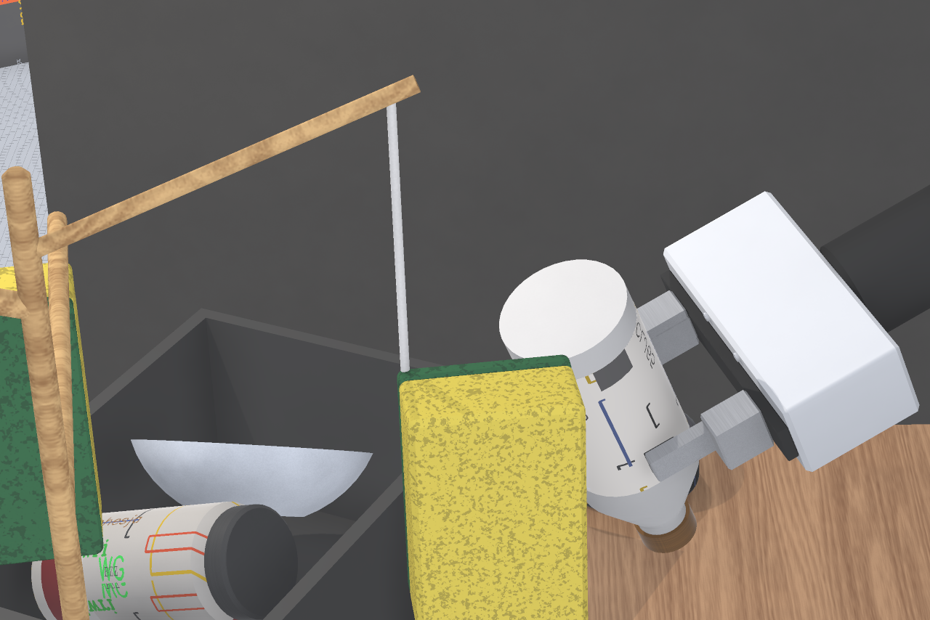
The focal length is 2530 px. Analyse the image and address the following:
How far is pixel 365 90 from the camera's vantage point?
1759mm

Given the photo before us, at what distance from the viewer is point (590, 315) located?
3.876 feet

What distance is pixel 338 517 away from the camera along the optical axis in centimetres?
149.9

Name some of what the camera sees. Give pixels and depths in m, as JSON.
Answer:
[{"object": "bowl", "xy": [251, 473], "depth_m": 1.328}, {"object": "sponge", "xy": [495, 490], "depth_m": 0.791}]

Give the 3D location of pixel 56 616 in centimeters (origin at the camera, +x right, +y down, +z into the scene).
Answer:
(-21.5, 16.2, 133.6)

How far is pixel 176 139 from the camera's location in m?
1.780

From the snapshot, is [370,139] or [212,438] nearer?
[212,438]

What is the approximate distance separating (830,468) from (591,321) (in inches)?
15.76

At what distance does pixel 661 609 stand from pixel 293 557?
0.761 ft

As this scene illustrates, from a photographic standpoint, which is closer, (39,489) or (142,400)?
(39,489)

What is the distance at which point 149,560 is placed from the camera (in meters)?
1.286

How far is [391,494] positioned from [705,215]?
560mm

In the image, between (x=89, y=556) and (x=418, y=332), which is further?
(x=418, y=332)

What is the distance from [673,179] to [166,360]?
18.98 inches

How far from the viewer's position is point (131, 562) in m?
1.294

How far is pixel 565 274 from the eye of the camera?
1.206m

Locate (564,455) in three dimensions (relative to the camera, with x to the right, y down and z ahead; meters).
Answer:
(0.031, 0.045, 0.788)

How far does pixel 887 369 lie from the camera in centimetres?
119.3
